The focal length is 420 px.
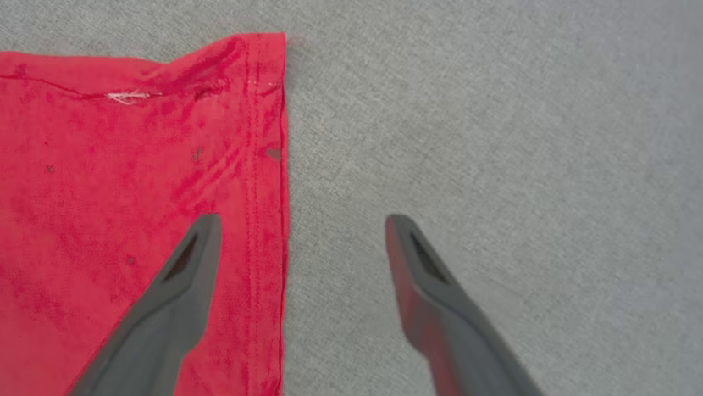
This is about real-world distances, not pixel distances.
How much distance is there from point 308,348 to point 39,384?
13.5cm

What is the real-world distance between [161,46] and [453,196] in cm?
17.3

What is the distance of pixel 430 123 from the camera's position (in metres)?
0.231

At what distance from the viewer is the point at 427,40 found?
235 millimetres

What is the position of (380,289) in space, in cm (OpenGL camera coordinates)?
(1.5, -4.8, -22.2)

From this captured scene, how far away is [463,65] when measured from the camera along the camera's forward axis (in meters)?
0.239

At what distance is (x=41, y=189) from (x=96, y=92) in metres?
0.056

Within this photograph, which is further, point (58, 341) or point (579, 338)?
point (579, 338)

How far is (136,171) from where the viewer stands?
194 mm

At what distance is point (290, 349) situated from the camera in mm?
211

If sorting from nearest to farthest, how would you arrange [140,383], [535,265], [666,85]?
1. [140,383]
2. [535,265]
3. [666,85]

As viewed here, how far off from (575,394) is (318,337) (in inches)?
6.10

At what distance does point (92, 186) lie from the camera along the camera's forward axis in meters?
0.189

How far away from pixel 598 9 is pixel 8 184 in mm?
350

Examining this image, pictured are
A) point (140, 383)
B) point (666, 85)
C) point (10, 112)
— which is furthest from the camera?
point (666, 85)

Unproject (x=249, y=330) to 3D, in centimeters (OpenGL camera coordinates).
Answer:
(-5.2, -6.7, -20.4)

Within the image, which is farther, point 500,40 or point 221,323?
point 500,40

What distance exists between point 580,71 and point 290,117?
0.577ft

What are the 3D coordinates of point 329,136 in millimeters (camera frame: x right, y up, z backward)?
(-12, 33, -217)

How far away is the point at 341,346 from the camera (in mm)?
217

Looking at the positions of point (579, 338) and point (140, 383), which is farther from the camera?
point (579, 338)

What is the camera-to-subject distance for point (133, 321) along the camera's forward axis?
2.66 inches

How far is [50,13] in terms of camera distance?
18.9 centimetres
